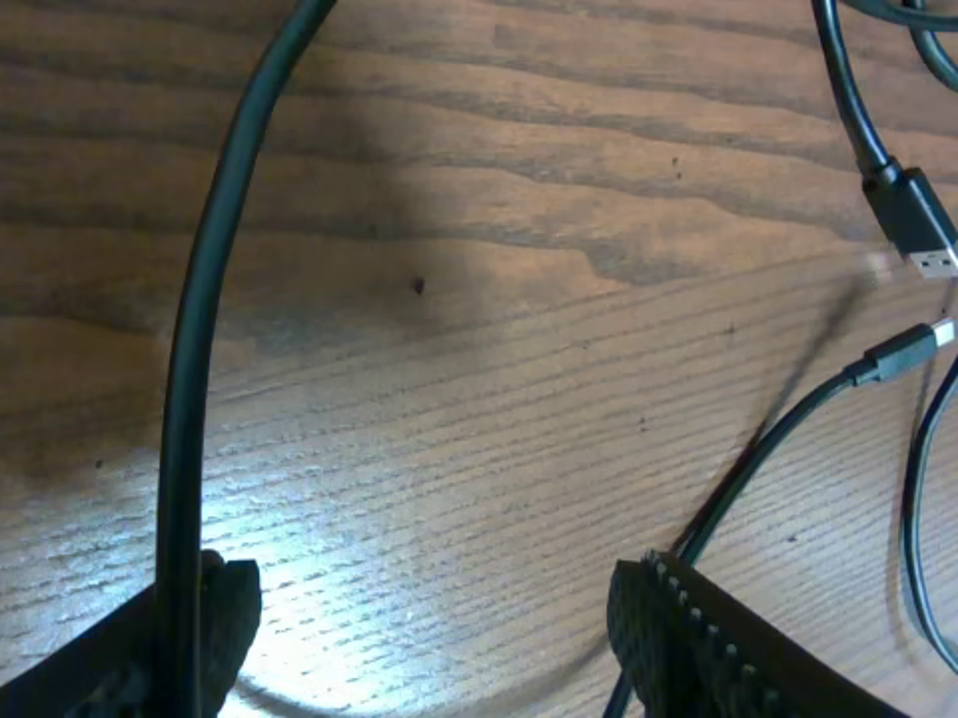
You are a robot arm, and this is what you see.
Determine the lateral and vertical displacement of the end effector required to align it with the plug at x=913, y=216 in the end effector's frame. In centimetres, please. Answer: right by 14.7, then up by 2.5
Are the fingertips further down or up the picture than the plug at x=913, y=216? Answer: down
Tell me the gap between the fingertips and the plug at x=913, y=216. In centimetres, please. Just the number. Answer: 19.5
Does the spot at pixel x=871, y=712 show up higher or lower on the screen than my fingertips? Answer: lower
